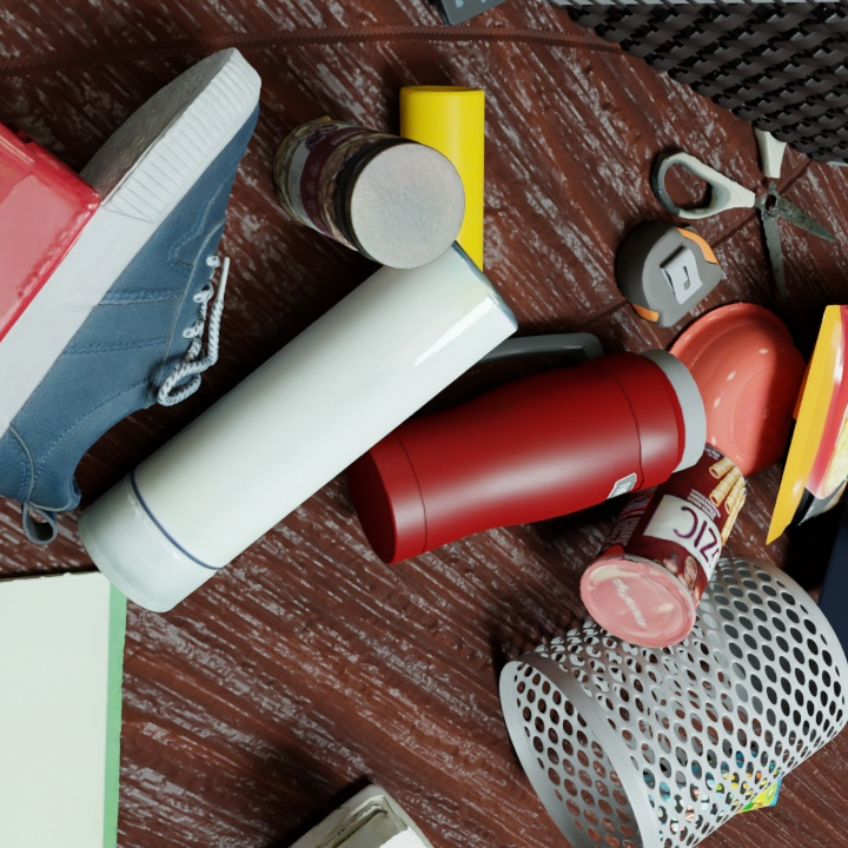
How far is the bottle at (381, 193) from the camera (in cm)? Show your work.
Edge pixels: (274, 160), (462, 223)
Physical span parallel to the image plane ≈ 9.4 cm
Span in the image = sqrt((462 - 274)^2 + (223 - 160)^2) = 198 px
Focal length ≈ 1080 px
Distance = focal length * physical span / span in the image = 1080 * 9.4 / 198 = 51.3 cm
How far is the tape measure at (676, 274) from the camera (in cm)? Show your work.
Edge pixels: (699, 236), (631, 305)
Physical span parallel to the image plane ≈ 6.0 cm
Span in the image = sqrt((699 - 631)^2 + (305 - 236)^2) = 97 px
Distance = focal length * physical span / span in the image = 1080 * 6.0 / 97 = 66.8 cm
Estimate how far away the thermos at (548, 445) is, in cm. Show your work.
Edge pixels: (355, 511), (700, 395)
Physical span parallel to the image plane ≈ 21.1 cm
Span in the image = sqrt((700 - 355)^2 + (511 - 395)^2) = 364 px
Distance = focal length * physical span / span in the image = 1080 * 21.1 / 364 = 62.6 cm
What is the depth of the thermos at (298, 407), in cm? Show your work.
Edge pixels: (104, 575), (483, 271)
Physical span parallel to the image plane ≈ 23.9 cm
Span in the image = sqrt((483 - 104)^2 + (575 - 271)^2) = 486 px
Distance = focal length * physical span / span in the image = 1080 * 23.9 / 486 = 53.1 cm
